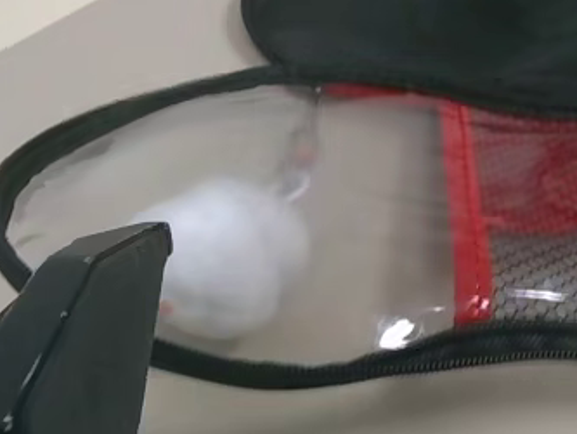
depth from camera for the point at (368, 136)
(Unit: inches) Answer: Roughly 11.6 inches
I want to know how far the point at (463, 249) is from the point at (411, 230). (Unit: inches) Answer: Roughly 1.0 inches
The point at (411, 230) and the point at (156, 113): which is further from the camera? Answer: The point at (156, 113)
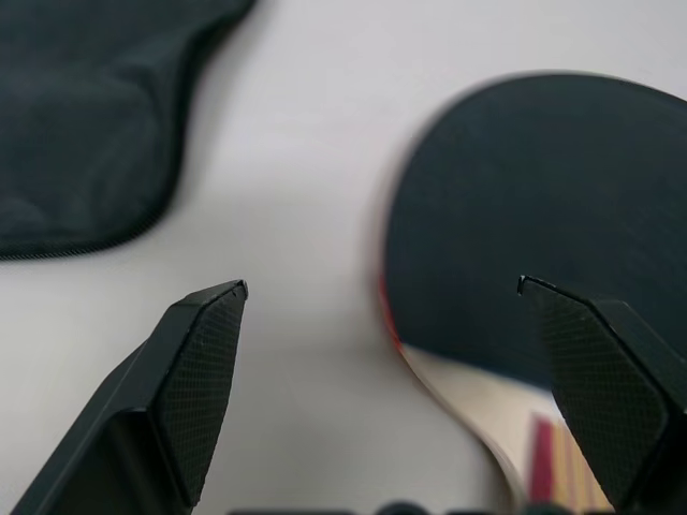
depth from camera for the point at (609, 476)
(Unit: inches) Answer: Roughly 2.8 inches
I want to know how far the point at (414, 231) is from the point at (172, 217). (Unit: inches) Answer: Roughly 4.2 inches
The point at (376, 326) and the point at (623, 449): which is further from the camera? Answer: The point at (376, 326)
